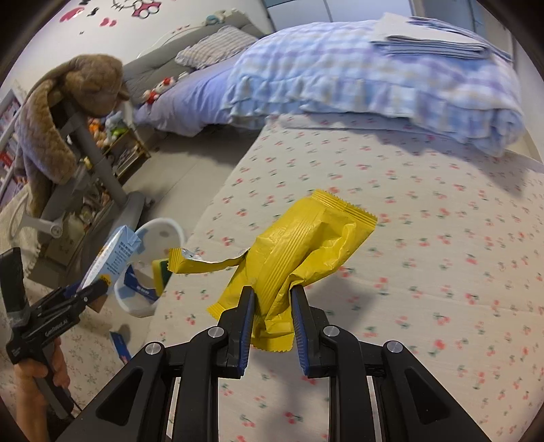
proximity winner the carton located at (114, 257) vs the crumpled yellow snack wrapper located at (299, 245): The crumpled yellow snack wrapper
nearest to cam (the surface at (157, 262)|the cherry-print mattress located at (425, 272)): The cherry-print mattress located at (425, 272)
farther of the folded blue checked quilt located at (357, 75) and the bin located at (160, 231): The bin
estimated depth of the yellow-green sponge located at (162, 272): 0.286 m
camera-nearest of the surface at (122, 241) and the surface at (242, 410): The surface at (242, 410)
